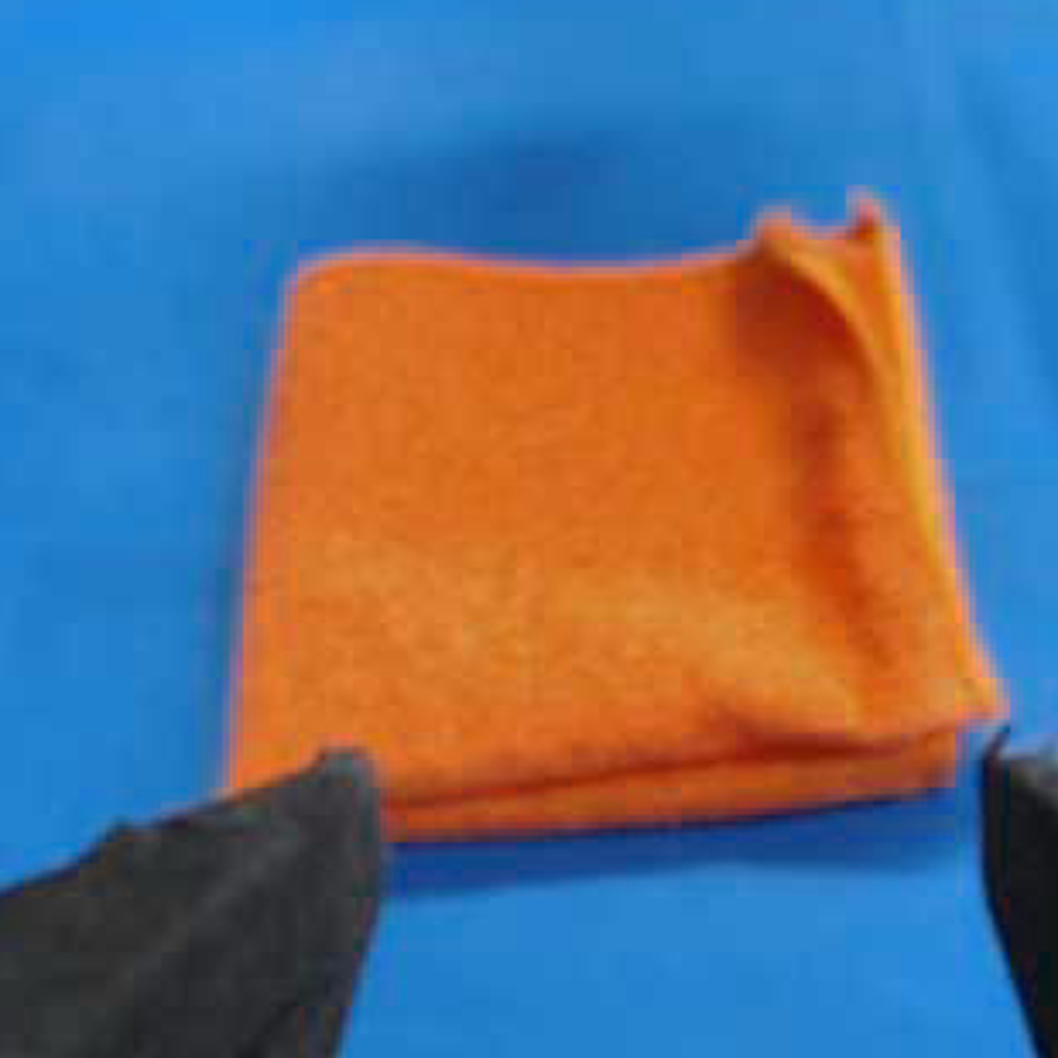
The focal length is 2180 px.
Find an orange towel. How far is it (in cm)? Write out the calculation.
Pixel: (600, 552)
Endpoints: (247, 563), (942, 495)
Size in pixels = √((942 − 247)² + (563 − 495)²) = 698 px
Actual size ≈ 14.3 cm
Depth = focal length × actual size ÷ size in pixels = 2180 × 14.3 ÷ 698 = 44.7 cm
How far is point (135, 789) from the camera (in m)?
0.423
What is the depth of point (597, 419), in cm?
46.4
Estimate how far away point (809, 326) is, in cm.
47.1
